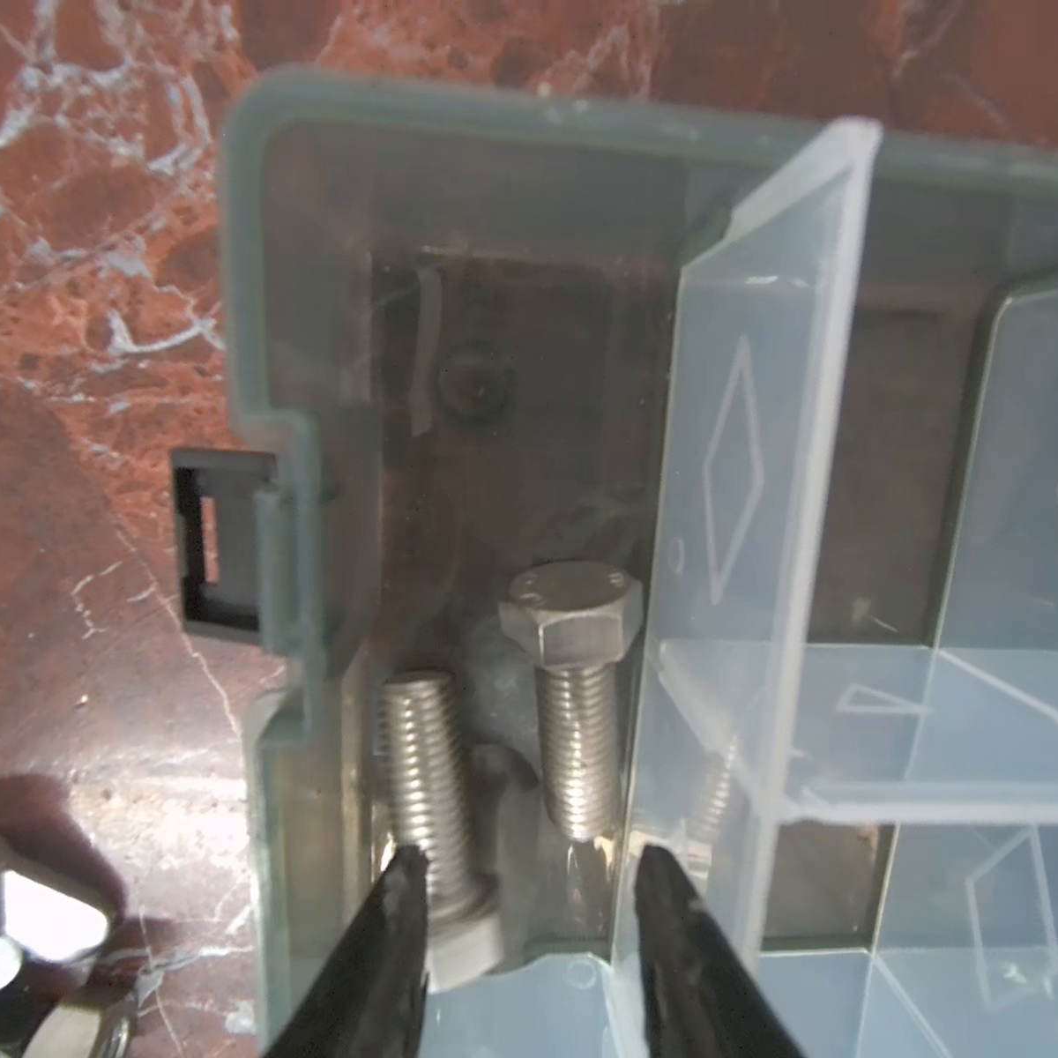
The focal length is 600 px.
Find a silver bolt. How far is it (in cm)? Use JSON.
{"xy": [573, 607], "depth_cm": 10.2}
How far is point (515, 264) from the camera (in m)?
0.112
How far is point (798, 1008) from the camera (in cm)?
14.5
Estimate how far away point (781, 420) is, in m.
0.071
